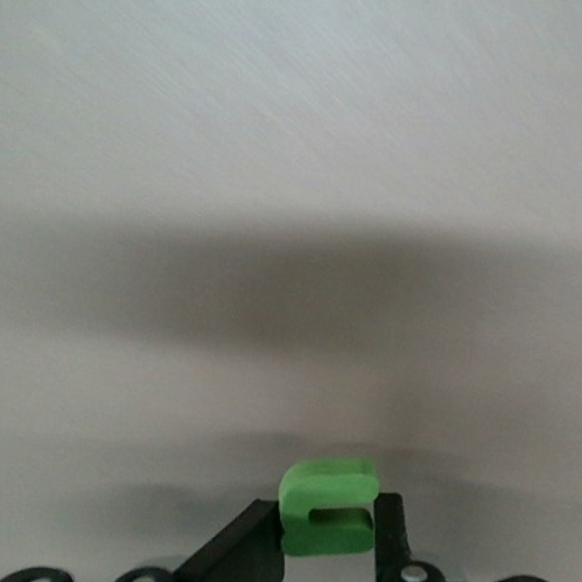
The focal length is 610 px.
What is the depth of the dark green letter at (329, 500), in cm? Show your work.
True size ≈ 2.4 cm
Endpoints: (329, 458), (329, 554)
Apparent size = 554 - 458 = 96 px
Depth = focal length · true size / apparent size = 610 · 2.4 / 96 = 15.2 cm
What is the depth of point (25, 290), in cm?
15.5
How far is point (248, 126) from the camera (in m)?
0.15
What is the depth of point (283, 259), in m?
0.16
